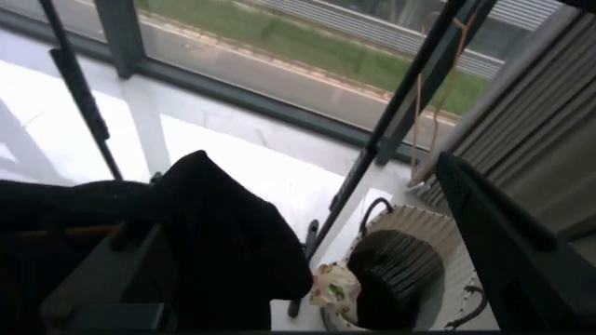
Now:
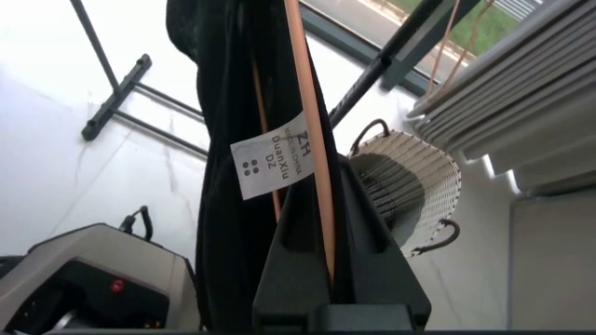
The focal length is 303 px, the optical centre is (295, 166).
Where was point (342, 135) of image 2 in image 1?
[348, 216]
